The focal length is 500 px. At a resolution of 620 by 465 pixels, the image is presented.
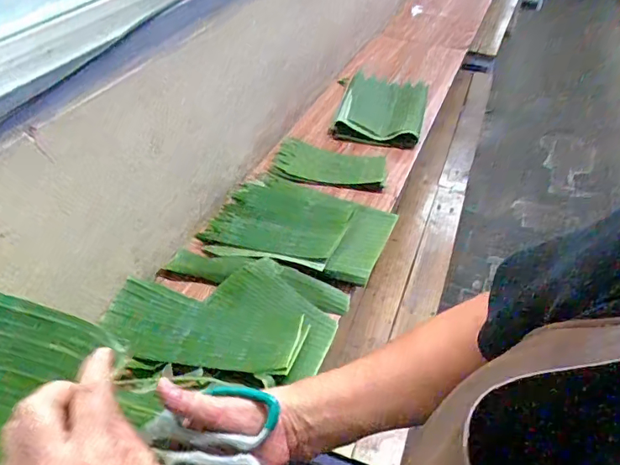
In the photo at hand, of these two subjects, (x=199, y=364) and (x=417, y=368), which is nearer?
(x=417, y=368)

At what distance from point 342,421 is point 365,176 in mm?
666

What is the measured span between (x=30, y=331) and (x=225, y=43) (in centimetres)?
81.8

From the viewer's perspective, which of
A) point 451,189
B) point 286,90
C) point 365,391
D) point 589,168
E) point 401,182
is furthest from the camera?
point 589,168

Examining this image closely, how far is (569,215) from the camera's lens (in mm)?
2245

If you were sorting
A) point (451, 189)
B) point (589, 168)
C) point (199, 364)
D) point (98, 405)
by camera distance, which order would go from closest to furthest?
point (98, 405)
point (199, 364)
point (451, 189)
point (589, 168)

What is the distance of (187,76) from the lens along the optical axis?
118.6 cm

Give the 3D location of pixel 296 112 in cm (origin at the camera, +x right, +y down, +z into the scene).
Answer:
(-3.3, -30.4, 124.8)

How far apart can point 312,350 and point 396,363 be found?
329 millimetres

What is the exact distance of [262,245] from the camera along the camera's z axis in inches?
33.44

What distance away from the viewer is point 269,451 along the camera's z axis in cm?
41.5

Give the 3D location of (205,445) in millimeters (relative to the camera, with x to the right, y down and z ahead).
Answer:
(-85, 174, 404)

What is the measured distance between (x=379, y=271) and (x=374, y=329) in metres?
0.152

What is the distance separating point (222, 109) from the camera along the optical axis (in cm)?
131.4

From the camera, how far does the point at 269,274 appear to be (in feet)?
2.638

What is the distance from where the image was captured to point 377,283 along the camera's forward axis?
1.201m

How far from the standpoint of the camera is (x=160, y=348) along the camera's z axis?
27.79 inches

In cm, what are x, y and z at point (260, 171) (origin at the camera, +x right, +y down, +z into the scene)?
(-10.2, -12.4, 100.7)

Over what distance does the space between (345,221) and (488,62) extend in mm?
1724

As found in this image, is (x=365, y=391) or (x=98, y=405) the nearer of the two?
(x=98, y=405)

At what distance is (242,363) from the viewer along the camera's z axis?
0.702 meters

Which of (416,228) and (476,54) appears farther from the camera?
(476,54)

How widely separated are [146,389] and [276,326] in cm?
20.5
